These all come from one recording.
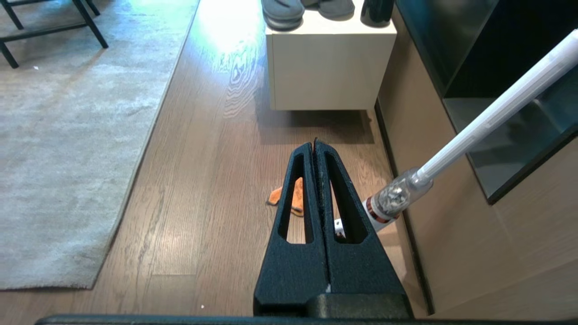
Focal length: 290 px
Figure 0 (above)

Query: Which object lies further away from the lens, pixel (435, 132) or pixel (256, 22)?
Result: pixel (256, 22)
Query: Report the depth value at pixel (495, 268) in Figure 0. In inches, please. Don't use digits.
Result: twenty-one inches
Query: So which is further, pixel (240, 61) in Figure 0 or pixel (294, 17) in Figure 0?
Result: pixel (240, 61) in Figure 0
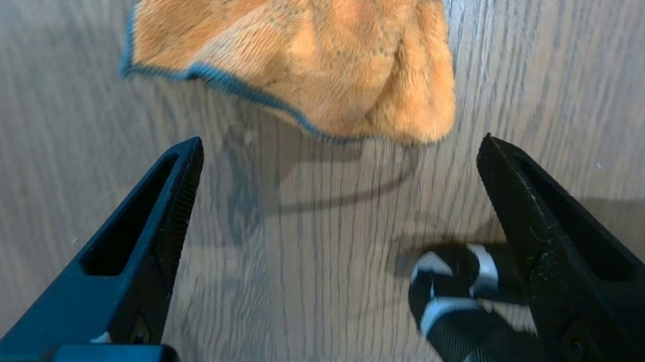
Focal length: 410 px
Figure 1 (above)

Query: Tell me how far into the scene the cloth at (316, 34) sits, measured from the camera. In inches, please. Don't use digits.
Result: seven inches
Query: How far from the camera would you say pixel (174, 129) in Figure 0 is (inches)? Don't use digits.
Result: forty-five inches
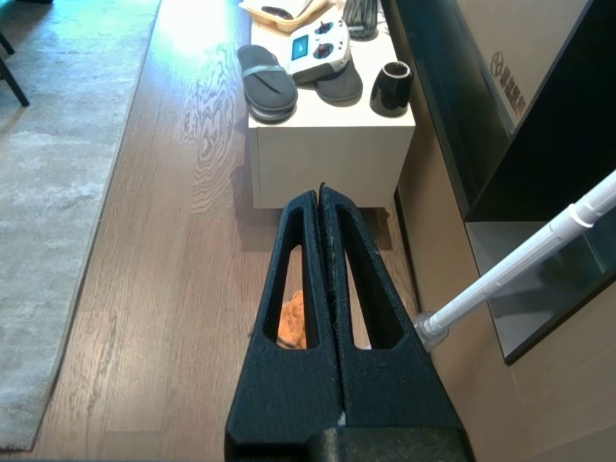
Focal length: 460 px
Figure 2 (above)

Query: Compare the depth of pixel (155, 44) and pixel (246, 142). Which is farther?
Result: pixel (155, 44)
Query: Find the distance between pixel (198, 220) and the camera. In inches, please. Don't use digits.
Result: fifty-three inches
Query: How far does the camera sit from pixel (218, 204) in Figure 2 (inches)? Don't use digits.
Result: fifty-five inches
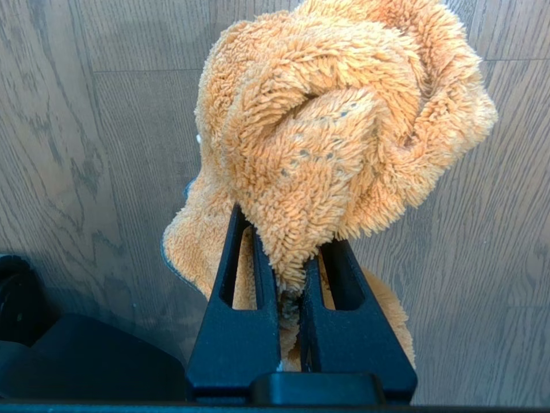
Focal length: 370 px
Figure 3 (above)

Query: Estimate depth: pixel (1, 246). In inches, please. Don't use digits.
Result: eighteen inches
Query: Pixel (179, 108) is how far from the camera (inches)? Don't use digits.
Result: fifteen inches
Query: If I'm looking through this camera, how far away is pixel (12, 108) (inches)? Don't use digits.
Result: fifteen inches
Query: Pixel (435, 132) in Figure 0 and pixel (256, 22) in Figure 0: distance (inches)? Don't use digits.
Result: fifty-one inches
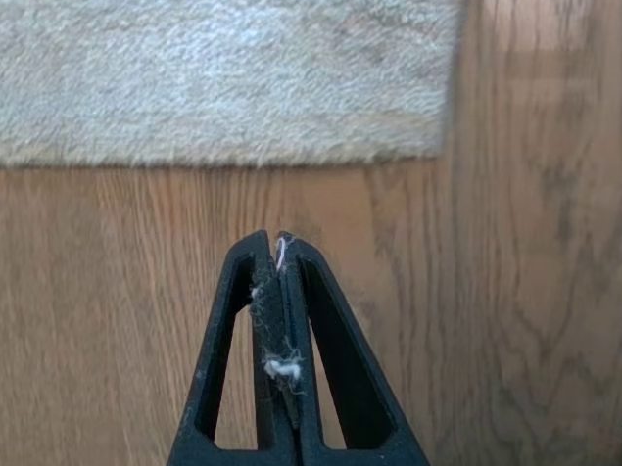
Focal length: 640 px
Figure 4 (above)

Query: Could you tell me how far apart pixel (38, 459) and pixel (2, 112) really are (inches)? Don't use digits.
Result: eleven inches
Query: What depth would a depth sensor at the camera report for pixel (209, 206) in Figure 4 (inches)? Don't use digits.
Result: seventeen inches
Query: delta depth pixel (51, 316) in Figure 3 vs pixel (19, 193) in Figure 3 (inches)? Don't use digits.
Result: three inches
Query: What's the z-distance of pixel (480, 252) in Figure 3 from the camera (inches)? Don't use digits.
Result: nineteen inches
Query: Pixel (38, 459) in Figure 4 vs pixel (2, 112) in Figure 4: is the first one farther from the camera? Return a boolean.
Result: true
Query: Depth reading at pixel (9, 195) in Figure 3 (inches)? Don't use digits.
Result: seventeen inches
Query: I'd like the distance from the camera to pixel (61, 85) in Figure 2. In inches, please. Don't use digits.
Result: sixty-six inches
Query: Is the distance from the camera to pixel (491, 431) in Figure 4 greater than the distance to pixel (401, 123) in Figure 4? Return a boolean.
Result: true
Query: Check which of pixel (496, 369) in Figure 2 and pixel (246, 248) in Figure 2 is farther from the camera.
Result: pixel (246, 248) in Figure 2
